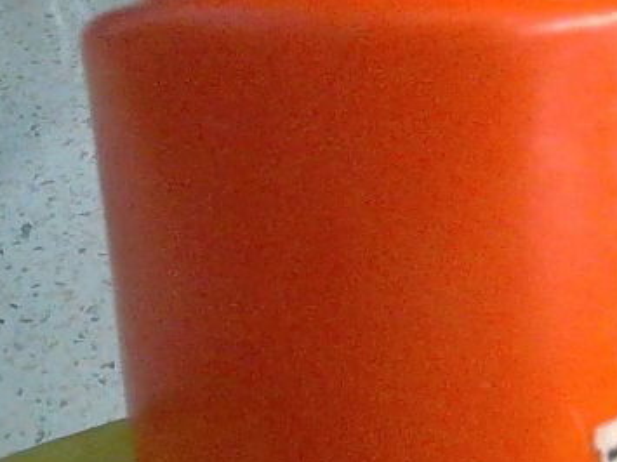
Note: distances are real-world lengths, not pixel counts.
point (54, 389)–point (398, 315) distance ... 7 inches
point (35, 410) range from camera ... 8 inches
point (92, 226) distance to camera ... 10 inches
depth at point (482, 327) ... 2 inches
lens-to-point (0, 202) distance ... 10 inches
straight-line distance point (35, 410) to point (482, 327) ... 7 inches
